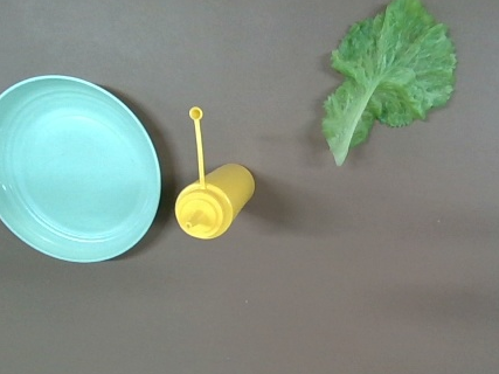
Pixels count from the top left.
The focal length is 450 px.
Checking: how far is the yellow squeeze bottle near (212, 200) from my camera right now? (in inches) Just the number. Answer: 14.2
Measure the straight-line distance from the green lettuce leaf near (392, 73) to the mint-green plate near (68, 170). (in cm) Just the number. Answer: 36.5
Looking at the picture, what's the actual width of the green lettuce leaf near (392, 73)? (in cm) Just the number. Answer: 14.1
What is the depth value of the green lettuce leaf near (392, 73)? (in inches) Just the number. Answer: 17.5
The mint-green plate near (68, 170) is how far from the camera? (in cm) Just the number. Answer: 50.0
